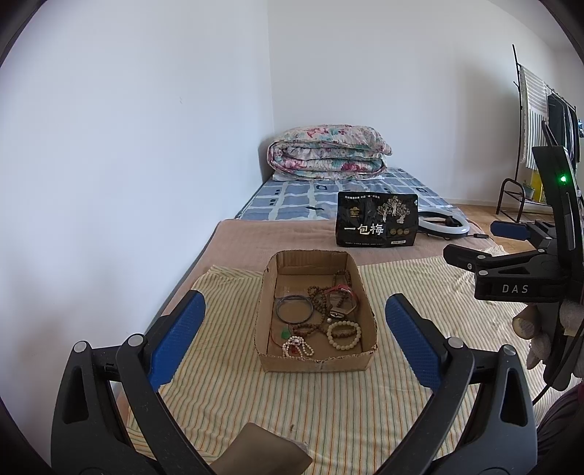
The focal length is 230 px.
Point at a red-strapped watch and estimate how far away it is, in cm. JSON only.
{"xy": [341, 300], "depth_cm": 41.8}
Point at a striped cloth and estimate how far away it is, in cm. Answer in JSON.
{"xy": [329, 402], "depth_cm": 24.5}
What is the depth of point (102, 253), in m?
0.274
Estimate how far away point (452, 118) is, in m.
1.422
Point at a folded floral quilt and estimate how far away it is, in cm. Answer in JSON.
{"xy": [325, 154], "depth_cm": 126.6}
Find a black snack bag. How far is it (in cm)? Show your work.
Position in the image: (376, 219)
Endpoints: (376, 247), (378, 192)
Size in the image = √((378 − 376)² + (247 − 192)²) = 55 px
True size ≈ 15.0 cm
Distance = focal length × true size / size in the image = 230 × 15.0 / 55 = 62.7 cm
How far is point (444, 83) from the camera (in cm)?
129.2
